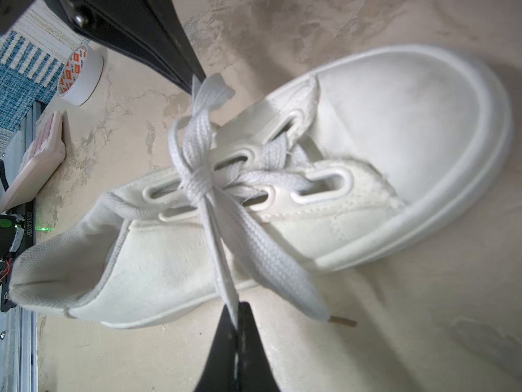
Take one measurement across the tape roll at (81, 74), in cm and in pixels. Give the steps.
Real size: about 8.7 cm
Edge pixels: (65, 101), (94, 51)
Size in pixels = sqrt((94 - 65)^2 + (101 - 51)^2) = 58 px
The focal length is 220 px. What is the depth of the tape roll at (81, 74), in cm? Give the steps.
Distance = focal length * real size / size in pixels = 220 * 8.7 / 58 = 33.0 cm
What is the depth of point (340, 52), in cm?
15.2
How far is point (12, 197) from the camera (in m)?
0.32
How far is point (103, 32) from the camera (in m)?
0.12
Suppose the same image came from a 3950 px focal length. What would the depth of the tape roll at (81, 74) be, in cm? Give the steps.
Distance = focal length * real size / size in pixels = 3950 * 8.7 / 58 = 592.5 cm
